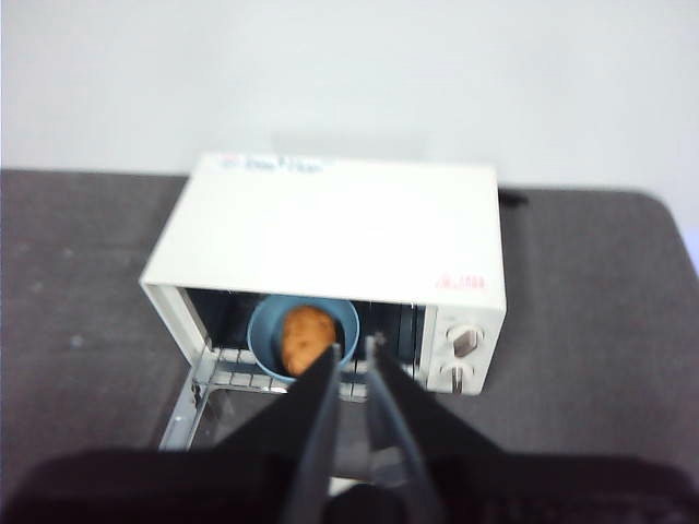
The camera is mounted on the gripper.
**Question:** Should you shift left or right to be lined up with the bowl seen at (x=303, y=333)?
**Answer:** Left.

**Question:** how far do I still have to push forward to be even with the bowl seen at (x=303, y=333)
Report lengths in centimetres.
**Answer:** Approximately 33.3 cm.

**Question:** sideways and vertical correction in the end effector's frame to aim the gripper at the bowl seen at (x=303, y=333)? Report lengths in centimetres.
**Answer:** Left 5.6 cm, down 18.3 cm.

